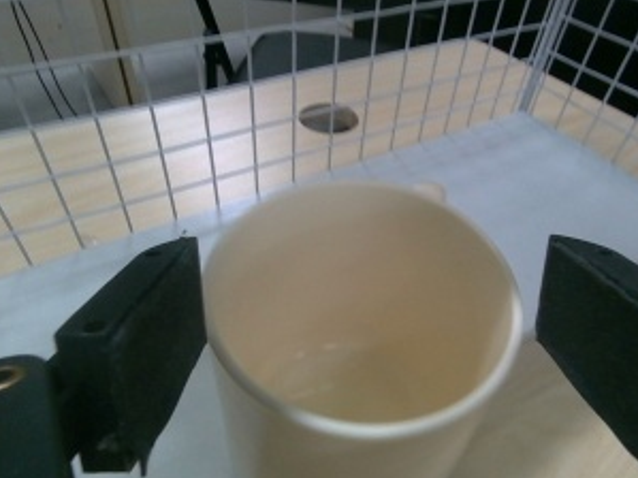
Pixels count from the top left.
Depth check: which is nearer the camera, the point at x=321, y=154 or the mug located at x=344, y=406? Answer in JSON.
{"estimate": "mug located at x=344, y=406"}
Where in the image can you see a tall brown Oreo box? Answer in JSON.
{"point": null}
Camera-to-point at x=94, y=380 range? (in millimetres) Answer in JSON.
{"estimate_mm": 64}
